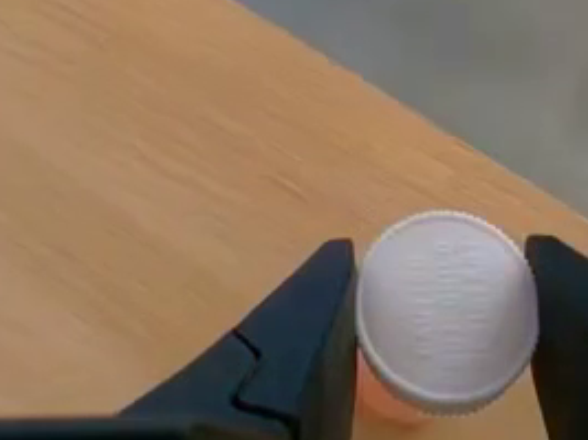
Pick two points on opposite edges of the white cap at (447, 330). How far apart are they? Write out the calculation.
Physical size ≈ 2.8 cm
Edge pixels: (443, 209), (450, 414)
Size in pixels = √((450 - 443)² + (414 - 209)²) = 205 px
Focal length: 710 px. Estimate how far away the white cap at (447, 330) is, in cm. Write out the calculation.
Distance = focal length · physical size / size in pixels = 710 · 2.8 / 205 = 9.7 cm
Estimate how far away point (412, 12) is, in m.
1.372
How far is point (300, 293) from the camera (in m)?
0.086
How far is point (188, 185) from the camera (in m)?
0.169
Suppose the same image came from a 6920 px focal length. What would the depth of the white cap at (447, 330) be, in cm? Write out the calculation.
Distance = focal length · physical size / size in pixels = 6920 · 2.8 / 205 = 94.5 cm
